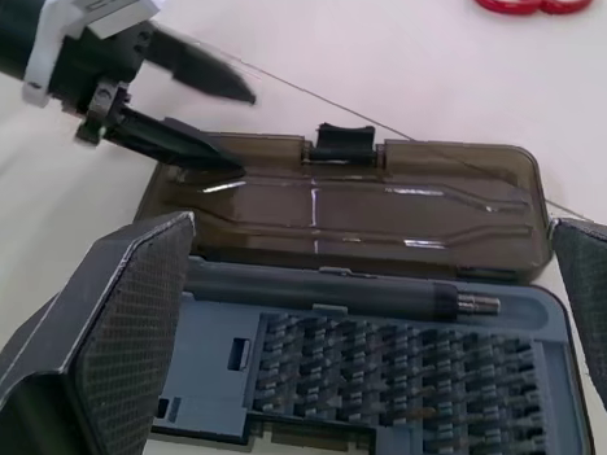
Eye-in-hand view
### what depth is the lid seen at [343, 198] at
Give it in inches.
11.1

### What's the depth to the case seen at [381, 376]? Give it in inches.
8.1

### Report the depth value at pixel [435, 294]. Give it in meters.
0.223

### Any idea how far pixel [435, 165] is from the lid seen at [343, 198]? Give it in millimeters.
57

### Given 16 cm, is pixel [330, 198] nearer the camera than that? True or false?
false

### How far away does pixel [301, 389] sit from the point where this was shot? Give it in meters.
0.206

